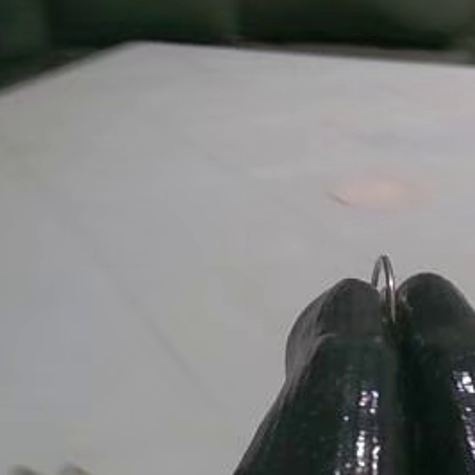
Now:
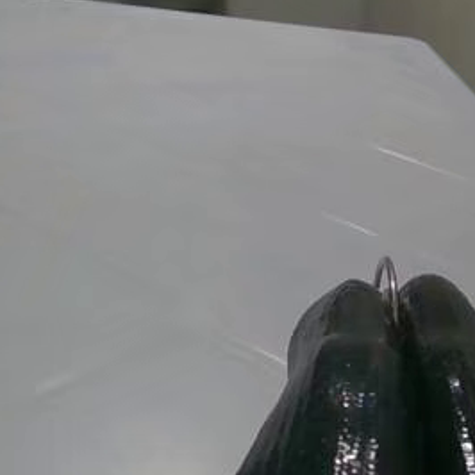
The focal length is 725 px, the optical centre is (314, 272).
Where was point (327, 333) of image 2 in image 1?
on the gripper
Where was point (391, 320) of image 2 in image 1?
on the gripper
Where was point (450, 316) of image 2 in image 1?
on the gripper
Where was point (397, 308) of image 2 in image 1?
on the gripper
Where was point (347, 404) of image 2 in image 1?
on the gripper
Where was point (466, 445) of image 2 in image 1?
on the gripper
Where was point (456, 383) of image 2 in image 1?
on the gripper
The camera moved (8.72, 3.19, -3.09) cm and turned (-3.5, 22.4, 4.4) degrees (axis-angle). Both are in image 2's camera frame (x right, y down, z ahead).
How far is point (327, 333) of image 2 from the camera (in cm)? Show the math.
Match in image 1: it moves with the camera, so can't triangulate
Depth ≈ 8.2 cm
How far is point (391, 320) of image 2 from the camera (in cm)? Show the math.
Match in image 1: it moves with the camera, so can't triangulate
Depth ≈ 9.0 cm
